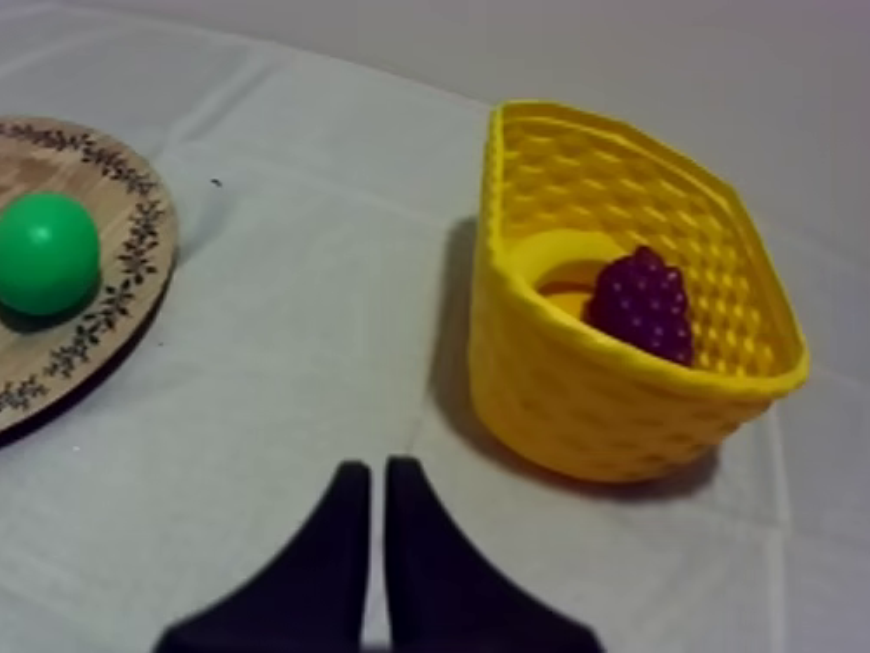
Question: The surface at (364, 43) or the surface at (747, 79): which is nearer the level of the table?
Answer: The surface at (364, 43)

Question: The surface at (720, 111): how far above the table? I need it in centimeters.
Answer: Around 7.9 centimeters

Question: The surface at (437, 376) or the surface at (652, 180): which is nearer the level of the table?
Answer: The surface at (437, 376)

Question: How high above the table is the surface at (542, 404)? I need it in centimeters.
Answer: Around 5.2 centimeters

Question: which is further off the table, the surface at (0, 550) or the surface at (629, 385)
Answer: The surface at (629, 385)

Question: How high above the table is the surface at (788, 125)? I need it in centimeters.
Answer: Around 9.8 centimeters

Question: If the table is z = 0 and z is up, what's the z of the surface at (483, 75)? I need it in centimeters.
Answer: Around 2.7 centimeters

